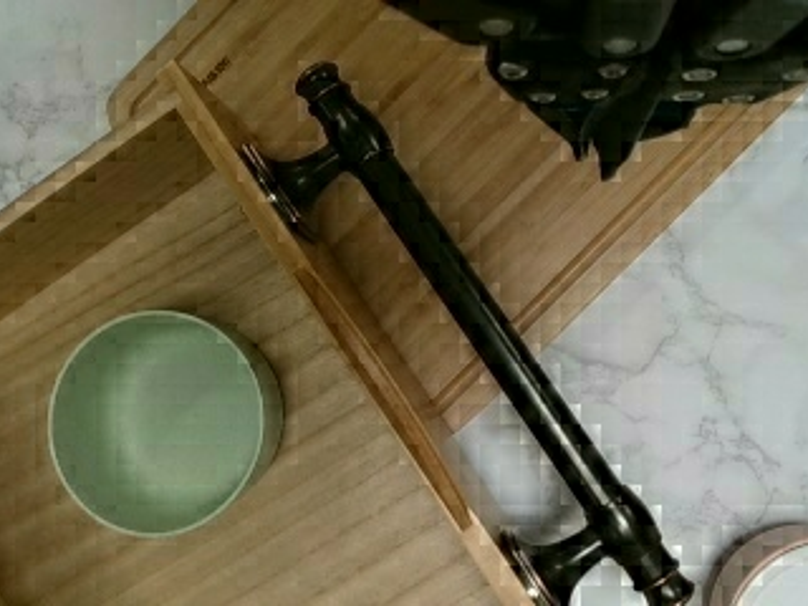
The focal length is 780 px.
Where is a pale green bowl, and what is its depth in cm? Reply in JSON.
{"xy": [160, 422], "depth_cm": 43.9}
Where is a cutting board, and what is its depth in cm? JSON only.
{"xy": [501, 140], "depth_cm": 45.8}
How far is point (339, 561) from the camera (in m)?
0.434
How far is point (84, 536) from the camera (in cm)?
44.4
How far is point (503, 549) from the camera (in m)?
0.350
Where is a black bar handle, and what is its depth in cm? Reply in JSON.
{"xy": [463, 314], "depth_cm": 37.7}
